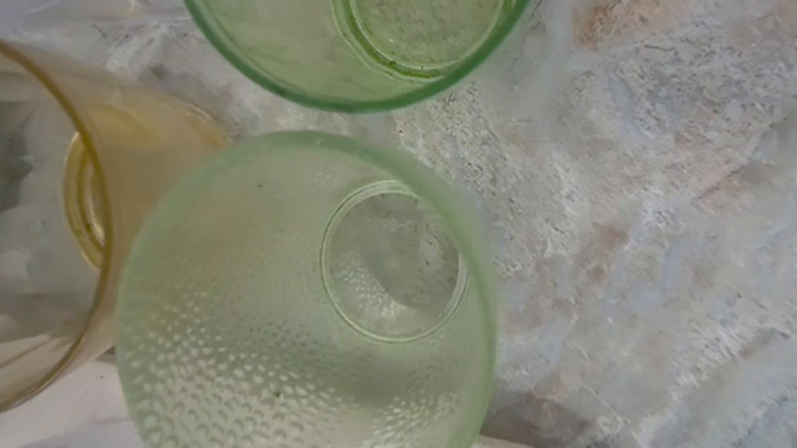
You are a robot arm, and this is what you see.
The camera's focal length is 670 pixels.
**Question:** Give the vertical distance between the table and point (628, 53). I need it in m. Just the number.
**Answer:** 0.000

